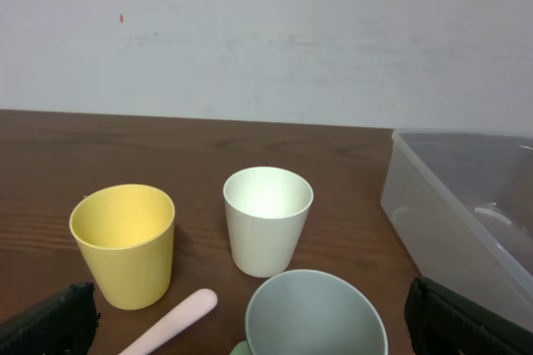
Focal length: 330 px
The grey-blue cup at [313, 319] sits 145 millimetres from the gripper's fingertips.
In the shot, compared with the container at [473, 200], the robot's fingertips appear lower.
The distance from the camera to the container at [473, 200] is 413 millimetres.
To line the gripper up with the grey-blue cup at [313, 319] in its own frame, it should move 47 millimetres to the right and 108 millimetres down.
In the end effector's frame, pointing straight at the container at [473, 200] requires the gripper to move down.
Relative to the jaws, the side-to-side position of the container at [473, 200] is 293 millimetres to the right.
